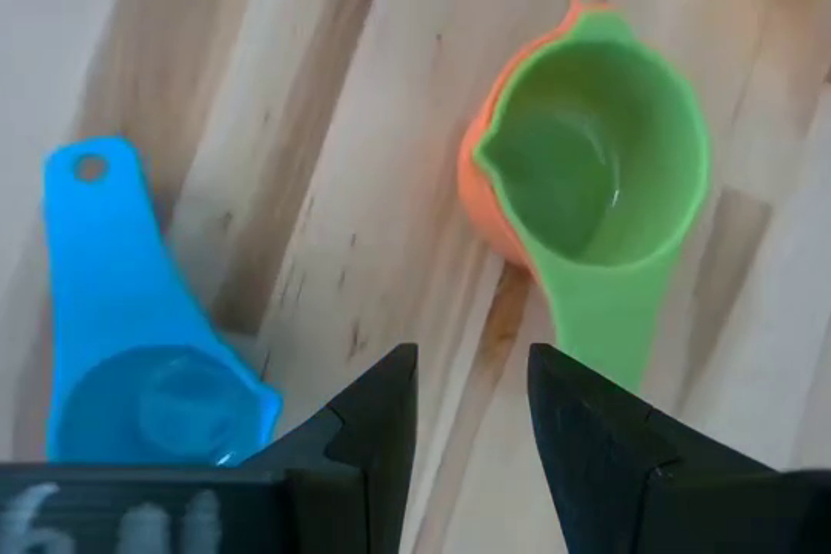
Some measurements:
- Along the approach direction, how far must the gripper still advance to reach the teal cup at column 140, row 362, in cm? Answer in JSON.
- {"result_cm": 4.7}
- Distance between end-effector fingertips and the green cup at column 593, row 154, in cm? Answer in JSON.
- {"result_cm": 13.6}
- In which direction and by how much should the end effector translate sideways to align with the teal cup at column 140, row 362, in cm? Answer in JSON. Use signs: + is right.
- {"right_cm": -10.7}
